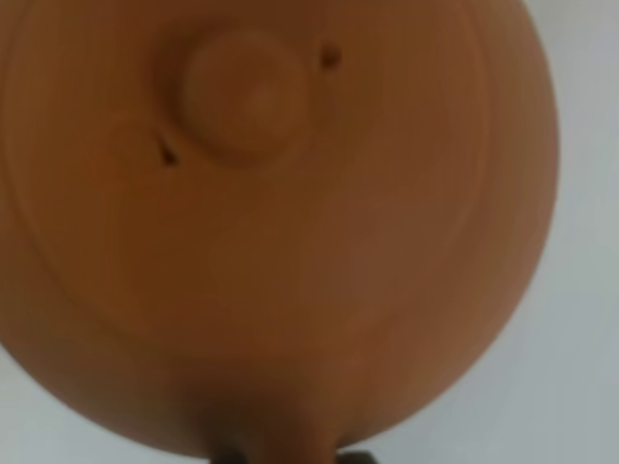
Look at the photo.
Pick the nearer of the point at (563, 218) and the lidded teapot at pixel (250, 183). the lidded teapot at pixel (250, 183)
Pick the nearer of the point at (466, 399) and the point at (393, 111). the point at (393, 111)
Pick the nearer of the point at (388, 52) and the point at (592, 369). the point at (388, 52)
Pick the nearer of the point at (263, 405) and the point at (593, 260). the point at (263, 405)
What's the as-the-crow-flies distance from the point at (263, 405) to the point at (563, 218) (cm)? approx. 37.3 centimetres
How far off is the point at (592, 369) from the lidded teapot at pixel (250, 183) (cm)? approx. 37.6 centimetres
